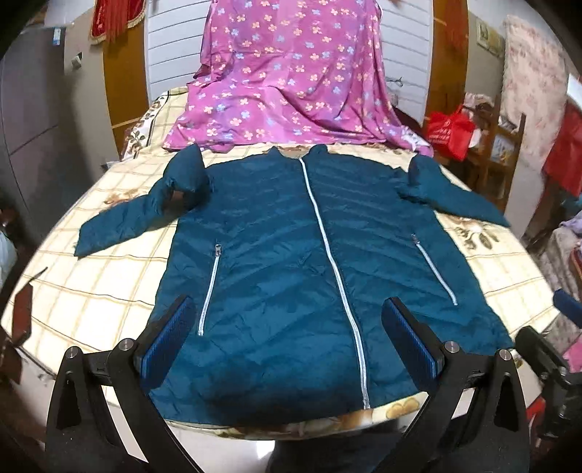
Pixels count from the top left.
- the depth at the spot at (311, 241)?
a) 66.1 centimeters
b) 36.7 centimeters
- b)
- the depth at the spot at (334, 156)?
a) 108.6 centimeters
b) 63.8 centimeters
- b)
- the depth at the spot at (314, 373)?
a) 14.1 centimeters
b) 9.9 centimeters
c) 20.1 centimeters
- c)
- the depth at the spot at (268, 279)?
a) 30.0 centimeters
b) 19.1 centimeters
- a)
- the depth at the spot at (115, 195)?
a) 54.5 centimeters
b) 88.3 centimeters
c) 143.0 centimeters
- a)
